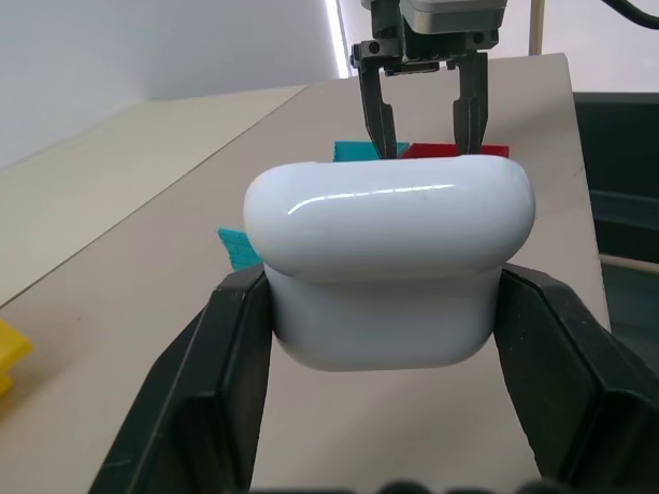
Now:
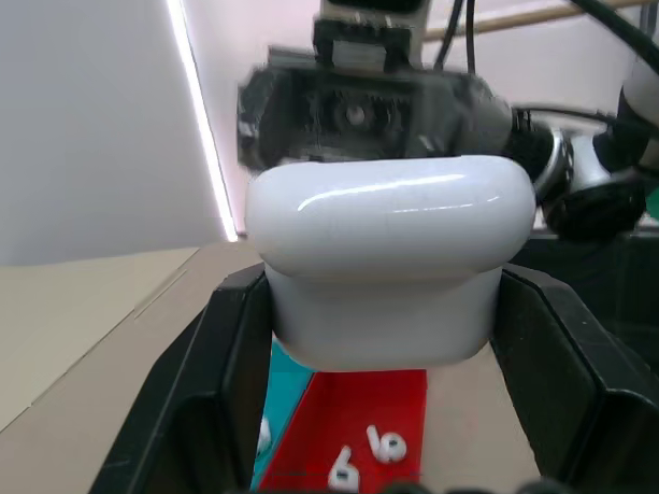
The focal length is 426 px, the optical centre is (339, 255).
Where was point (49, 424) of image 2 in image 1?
[171, 204]
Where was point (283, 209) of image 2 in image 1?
moved
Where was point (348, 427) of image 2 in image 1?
hidden
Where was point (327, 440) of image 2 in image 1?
hidden
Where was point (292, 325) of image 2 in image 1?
on the gripper
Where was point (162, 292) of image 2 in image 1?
[266, 120]
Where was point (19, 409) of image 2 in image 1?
[152, 194]
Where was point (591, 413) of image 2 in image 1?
on the gripper
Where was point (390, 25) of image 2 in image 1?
out of view
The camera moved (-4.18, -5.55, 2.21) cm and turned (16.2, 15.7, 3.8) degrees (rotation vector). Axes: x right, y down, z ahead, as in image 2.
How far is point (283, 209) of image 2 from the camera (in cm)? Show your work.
Match in image 1: it moved, so can't triangulate
Depth by eye ≈ 7.2 cm
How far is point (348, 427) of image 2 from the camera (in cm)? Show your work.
Match in image 1: hidden, so can't triangulate
Depth by eye ≈ 26.8 cm
